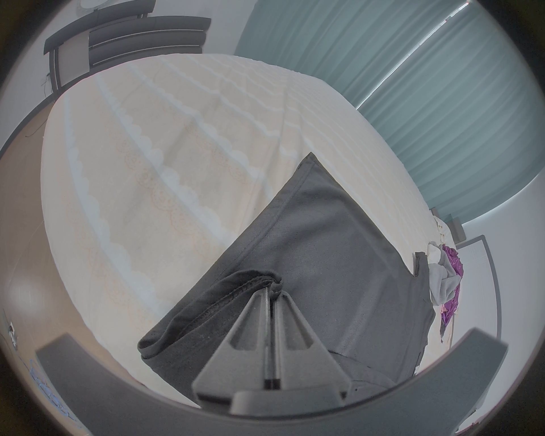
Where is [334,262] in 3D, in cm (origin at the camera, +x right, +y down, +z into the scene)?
(7.2, 5.2, 16.0)

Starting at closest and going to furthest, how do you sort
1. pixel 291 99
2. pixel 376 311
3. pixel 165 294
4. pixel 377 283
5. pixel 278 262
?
1. pixel 165 294
2. pixel 278 262
3. pixel 376 311
4. pixel 377 283
5. pixel 291 99

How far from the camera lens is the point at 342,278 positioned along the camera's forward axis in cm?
15.6

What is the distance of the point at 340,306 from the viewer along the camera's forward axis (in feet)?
0.460

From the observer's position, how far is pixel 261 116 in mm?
220

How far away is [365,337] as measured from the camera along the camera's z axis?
0.138 m

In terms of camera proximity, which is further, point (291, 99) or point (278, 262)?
point (291, 99)

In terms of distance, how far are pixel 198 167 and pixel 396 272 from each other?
358 mm

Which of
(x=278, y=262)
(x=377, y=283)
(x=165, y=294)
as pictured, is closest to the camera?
(x=165, y=294)

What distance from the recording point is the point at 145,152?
0.375 ft

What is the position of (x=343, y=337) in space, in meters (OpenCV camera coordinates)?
(0.079, 0.133, 0.126)

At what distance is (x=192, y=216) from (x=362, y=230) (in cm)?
23.0

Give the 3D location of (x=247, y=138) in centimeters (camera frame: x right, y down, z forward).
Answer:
(-3.3, -10.7, 18.4)

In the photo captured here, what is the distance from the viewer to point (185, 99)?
6.53 inches

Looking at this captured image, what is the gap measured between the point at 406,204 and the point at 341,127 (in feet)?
1.250

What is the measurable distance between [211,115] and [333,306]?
287mm

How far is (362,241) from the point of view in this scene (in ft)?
0.654

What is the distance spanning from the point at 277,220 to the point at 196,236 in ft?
0.249

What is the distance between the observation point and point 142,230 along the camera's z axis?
95mm

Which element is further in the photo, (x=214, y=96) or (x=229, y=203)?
(x=214, y=96)

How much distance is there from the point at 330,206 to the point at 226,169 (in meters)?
0.138

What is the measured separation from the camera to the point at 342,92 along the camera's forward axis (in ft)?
3.381
